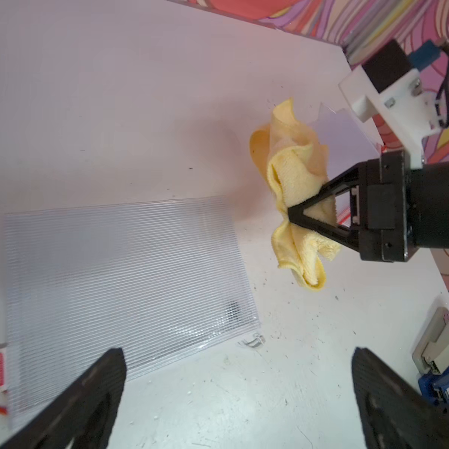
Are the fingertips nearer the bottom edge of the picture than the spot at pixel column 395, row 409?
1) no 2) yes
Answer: 1
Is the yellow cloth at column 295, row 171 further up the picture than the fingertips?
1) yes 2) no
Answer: 1
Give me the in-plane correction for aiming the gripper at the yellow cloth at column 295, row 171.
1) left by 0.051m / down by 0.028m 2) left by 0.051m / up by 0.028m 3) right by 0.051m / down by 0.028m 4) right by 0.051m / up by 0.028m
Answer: 4
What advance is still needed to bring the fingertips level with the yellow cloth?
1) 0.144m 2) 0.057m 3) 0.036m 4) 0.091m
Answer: 1
